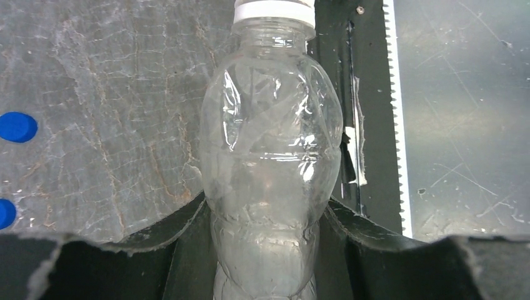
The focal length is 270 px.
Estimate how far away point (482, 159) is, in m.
0.355
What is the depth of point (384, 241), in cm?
6.8
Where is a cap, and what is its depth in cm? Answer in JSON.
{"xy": [19, 127], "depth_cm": 26.6}
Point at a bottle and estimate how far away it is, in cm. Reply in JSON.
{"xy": [271, 114], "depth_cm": 8.5}
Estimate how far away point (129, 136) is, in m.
0.293
